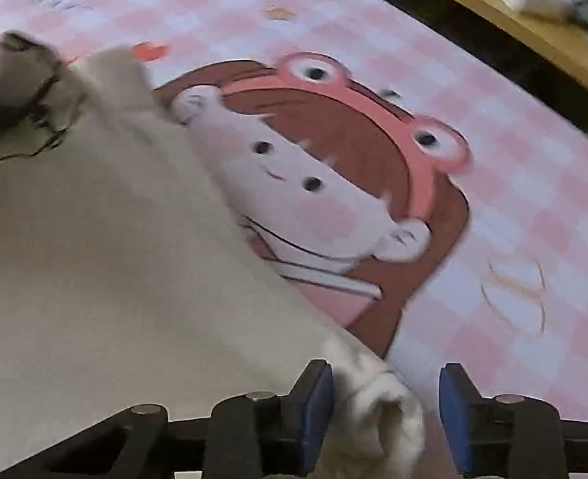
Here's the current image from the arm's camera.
the surface at (490, 36) / the surface at (483, 123) distance (inches) = 5.0
camera range to the surface at (490, 36) (inches) = 15.8
depth reading for the surface at (157, 453) (inches) = 3.2
the surface at (568, 255) z-depth (inches) = 10.5
depth of the surface at (564, 286) (inches) = 10.0
